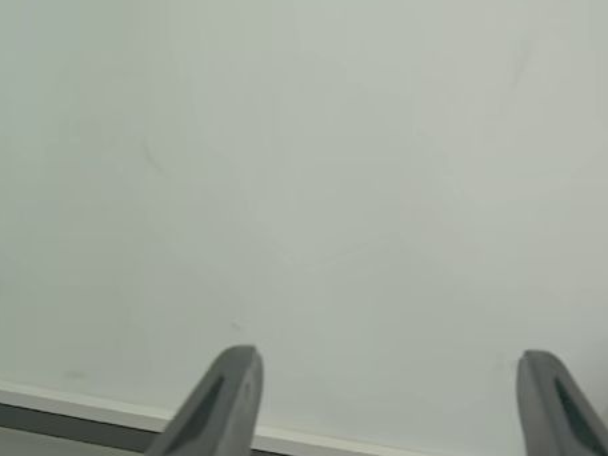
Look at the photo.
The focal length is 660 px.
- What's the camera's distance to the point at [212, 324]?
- 0.69 m
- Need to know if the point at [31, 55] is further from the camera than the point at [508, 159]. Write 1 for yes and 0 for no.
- 1
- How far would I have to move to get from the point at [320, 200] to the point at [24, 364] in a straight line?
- 0.43 m
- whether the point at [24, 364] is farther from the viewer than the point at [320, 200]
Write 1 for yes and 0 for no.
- 1
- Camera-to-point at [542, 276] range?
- 0.56 m
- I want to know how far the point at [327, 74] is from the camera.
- 0.56 m
